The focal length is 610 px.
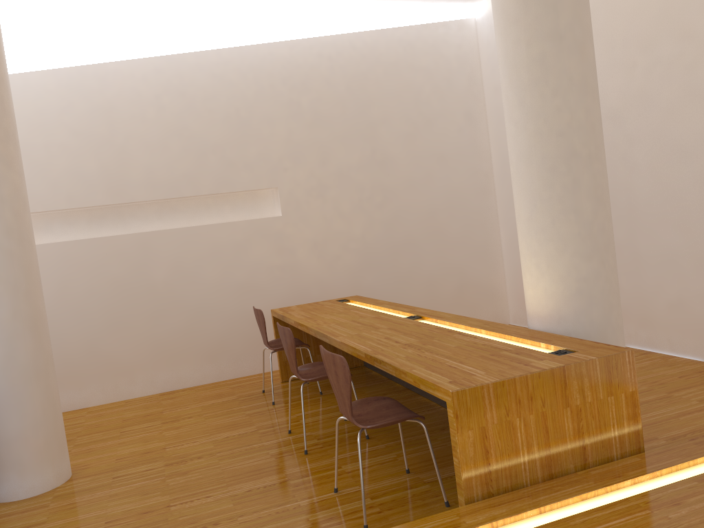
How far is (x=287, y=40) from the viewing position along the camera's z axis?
5.52 meters

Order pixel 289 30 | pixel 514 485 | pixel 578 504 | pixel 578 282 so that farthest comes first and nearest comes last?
pixel 289 30 → pixel 578 282 → pixel 514 485 → pixel 578 504

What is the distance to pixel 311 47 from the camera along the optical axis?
5596 mm

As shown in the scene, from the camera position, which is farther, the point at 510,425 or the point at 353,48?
the point at 353,48

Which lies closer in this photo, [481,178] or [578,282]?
[578,282]

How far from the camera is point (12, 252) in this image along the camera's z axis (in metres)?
3.20

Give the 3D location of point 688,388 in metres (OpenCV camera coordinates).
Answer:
(1.98, 0.73, 3.58)

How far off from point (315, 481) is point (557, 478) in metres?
1.25

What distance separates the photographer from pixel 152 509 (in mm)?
2852

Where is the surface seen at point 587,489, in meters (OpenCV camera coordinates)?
(0.78, 0.74, 2.01)

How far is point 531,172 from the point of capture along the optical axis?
2.75 m

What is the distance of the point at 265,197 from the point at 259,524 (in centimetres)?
360

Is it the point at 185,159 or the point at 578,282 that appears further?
the point at 185,159

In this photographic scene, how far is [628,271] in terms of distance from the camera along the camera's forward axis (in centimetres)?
463

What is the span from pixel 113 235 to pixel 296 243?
159cm

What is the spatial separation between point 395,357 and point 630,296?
9.23ft

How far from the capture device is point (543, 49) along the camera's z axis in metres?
2.66

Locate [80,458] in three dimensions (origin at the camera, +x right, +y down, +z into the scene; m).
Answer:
(-1.67, 1.19, 3.74)

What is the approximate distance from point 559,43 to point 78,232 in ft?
13.7

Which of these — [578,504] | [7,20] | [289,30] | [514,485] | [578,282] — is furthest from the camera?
[289,30]

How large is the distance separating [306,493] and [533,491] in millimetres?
1163

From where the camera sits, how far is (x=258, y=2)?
17.3 feet

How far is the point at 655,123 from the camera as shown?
4206mm
